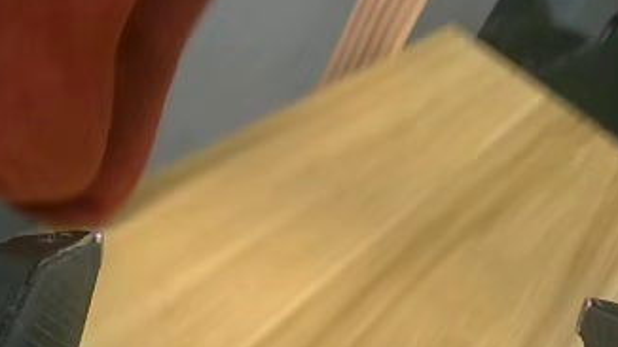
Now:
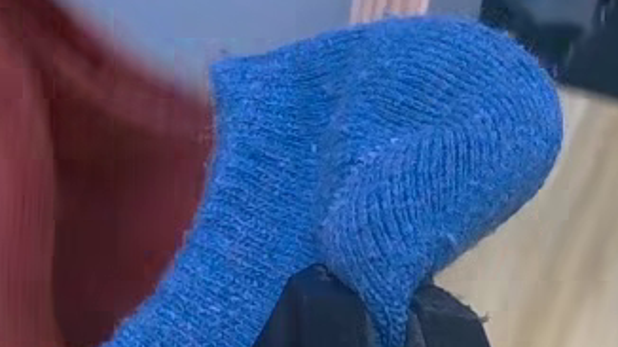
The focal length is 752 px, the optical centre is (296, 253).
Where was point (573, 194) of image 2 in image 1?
[501, 162]
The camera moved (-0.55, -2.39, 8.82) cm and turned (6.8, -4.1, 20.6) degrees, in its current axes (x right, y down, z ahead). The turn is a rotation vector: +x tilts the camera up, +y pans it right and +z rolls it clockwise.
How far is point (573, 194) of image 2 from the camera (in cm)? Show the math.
Match in image 1: (501, 162)
Lens distortion: small
Without the rotation = (501, 162) rotated by (-6.8, 4.1, -20.6) degrees = (526, 173)
Disparity in x = 526 - 573 = -47 px
Pixels from centre = 526 - 296 = 230 px
Depth = (focal length * move right - pixels from centre * move ahead) / disparity = (752 * (-0.55) - 230 * 8.82) / (-47) = (-413.6 - 2028.6) / (-47) = -2442.2 / (-47) = 52.0 cm
